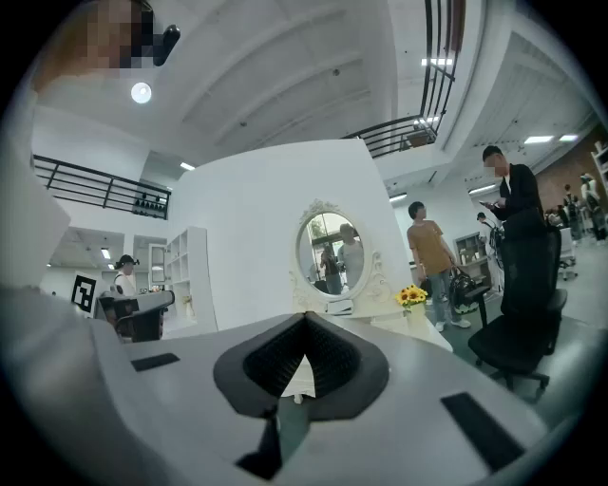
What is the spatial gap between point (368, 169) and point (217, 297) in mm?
1908

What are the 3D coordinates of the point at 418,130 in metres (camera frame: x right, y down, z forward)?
(2.378, -2.358, 2.070)

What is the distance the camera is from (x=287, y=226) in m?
1.091

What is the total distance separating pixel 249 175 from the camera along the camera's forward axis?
1380 millimetres

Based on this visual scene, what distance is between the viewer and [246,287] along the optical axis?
1.224 m

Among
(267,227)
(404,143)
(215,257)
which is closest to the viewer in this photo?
(267,227)

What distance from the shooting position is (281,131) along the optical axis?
12.943 ft

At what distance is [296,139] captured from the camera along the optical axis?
4.095 meters

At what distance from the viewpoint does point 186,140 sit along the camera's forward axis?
10.740 ft

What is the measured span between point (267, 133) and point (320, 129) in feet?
5.646

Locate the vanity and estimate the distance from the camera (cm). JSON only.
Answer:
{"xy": [381, 323], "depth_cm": 60.1}

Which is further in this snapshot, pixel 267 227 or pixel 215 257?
pixel 215 257

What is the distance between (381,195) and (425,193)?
3296mm

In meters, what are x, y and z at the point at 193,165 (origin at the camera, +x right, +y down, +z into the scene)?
(-3.984, -2.767, 4.012)

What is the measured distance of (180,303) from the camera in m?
1.513

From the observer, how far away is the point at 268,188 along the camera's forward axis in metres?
1.229

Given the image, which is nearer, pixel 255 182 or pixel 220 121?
pixel 255 182

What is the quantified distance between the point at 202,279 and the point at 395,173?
11.081ft
